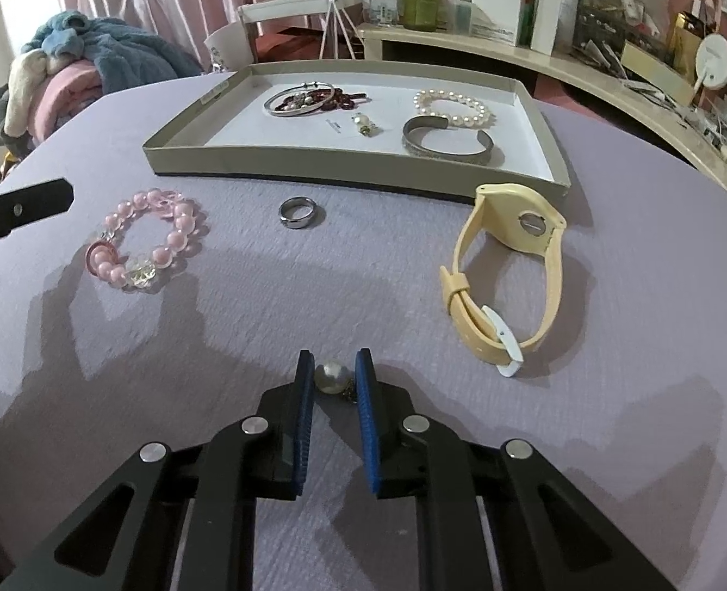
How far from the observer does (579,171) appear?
216mm

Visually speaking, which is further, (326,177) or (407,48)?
(407,48)

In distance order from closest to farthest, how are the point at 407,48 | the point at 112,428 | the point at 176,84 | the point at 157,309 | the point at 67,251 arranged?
the point at 112,428 → the point at 157,309 → the point at 67,251 → the point at 176,84 → the point at 407,48

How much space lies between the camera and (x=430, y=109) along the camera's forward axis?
10.35 inches

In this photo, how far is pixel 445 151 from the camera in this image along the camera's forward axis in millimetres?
220

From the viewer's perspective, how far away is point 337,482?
0.352 feet

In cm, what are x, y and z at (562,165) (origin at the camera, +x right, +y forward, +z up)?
(12.6, 17.1, 7.8)

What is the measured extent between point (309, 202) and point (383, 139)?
0.09m

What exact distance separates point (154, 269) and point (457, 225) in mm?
171

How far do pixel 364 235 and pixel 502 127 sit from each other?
0.592 feet

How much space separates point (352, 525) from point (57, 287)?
0.23 m

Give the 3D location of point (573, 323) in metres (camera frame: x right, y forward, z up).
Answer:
(0.104, 0.141, -0.015)

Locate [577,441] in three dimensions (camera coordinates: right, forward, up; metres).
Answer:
(0.090, 0.110, -0.062)

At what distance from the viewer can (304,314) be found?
14.8 cm

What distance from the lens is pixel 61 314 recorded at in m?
0.15

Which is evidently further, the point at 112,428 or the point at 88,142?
the point at 88,142

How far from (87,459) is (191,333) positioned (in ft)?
0.28

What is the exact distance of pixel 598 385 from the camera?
0.403 ft

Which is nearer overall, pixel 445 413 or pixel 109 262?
pixel 445 413

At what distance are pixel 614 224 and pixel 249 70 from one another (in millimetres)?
387

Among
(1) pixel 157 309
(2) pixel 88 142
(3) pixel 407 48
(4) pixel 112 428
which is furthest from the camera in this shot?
(3) pixel 407 48

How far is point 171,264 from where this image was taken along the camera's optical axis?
0.547 ft

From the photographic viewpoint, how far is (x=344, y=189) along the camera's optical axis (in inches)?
7.77
